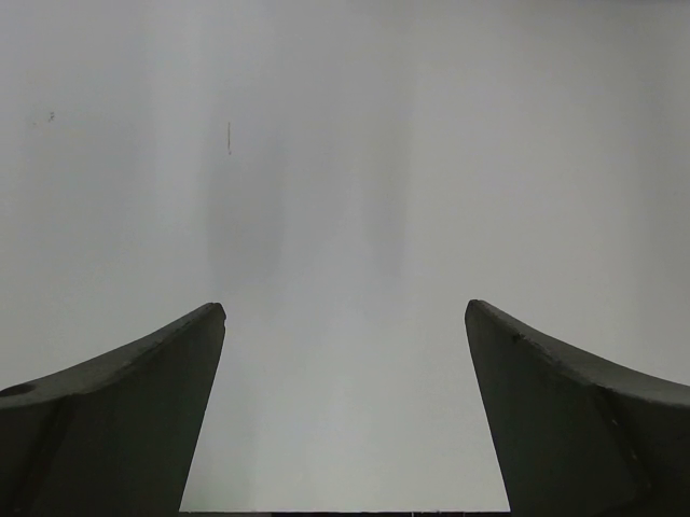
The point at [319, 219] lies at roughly 13.5 in from the camera.
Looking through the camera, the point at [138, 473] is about 3.6 in away.
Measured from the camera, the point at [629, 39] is 13.6 in away.
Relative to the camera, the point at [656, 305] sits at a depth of 14.3 in.
